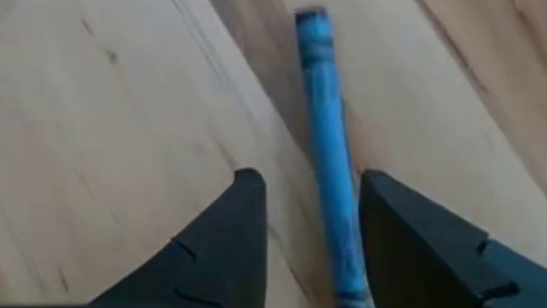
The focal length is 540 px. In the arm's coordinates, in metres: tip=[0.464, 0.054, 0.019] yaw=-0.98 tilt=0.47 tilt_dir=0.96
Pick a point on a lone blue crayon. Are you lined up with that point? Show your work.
Lone blue crayon: pixel (329, 184)
Going straight down, the gripper lands at: (329, 184)
Error right in the picture ≈ 0.000 m
Error up in the picture ≈ 0.000 m
Picture right, in the arm's axes = (cos(yaw), sin(yaw)) = (cos(-0.98), sin(-0.98)) = (0.557, -0.830)
Picture up, in the arm's axes = (-sin(yaw), cos(yaw)) = (0.830, 0.557)
Move = error right × picture right + error up × picture up = 0.000 × (0.557, -0.830) + 0.000 × (0.830, 0.557) = (0.000, 0.000) m
Target = tip + move = (0.464, 0.054) + (0.000, 0.000) = (0.464, 0.054) m
Distance to move = √(0.000² + 0.000²) = 0.000 m
Lined up (within 0.02 m)? 0.000 < 0.02, so yes
